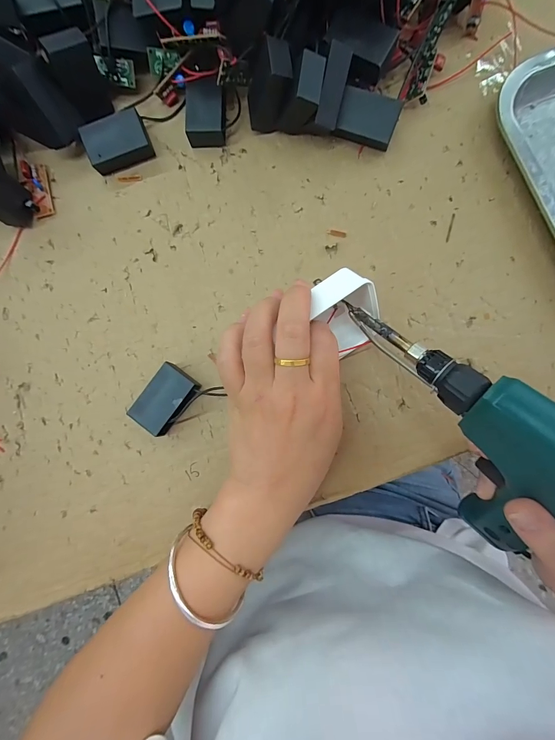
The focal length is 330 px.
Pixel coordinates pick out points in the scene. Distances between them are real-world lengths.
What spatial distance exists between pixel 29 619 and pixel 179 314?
4.387ft

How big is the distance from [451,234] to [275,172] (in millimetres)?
149

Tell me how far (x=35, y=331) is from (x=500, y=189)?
0.386 metres

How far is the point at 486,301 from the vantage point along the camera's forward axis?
25.1 centimetres

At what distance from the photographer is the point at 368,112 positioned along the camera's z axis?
24.6 cm

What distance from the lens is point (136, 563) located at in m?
0.239

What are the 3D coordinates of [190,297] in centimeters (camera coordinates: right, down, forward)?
(-6.9, -5.7, 25.8)

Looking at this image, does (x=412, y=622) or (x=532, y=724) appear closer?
(x=532, y=724)

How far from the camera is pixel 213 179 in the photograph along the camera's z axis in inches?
10.50

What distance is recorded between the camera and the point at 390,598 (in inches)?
8.36

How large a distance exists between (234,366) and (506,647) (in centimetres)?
20.0

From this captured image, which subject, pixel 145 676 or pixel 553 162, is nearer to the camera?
pixel 145 676

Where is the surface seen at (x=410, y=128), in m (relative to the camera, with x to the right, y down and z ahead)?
(0.108, -0.197, 0.266)

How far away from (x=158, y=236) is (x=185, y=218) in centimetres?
2.7

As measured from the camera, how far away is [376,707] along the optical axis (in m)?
0.150

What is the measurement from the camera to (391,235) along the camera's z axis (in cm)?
25.8

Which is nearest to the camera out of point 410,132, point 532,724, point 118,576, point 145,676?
point 532,724

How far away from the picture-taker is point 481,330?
0.249m

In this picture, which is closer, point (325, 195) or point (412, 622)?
point (412, 622)

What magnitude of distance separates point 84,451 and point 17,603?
0.380ft

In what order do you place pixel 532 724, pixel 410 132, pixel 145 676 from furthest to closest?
pixel 410 132, pixel 145 676, pixel 532 724

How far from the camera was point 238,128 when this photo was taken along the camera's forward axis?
0.269 m

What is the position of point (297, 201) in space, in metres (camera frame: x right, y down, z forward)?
(0.016, -0.135, 0.263)
